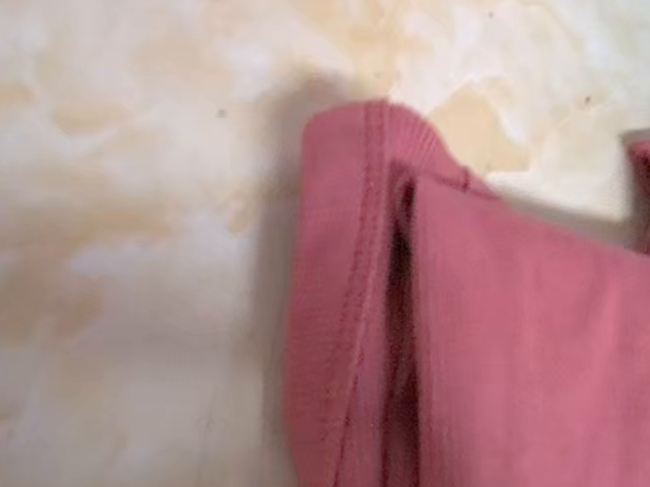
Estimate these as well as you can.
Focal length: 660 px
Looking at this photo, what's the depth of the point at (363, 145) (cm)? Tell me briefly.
14.6 cm.
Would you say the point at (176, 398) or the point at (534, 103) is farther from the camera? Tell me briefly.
The point at (534, 103) sits farther back.
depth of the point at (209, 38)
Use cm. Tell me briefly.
The camera is 16.3 cm from the point at (209, 38).
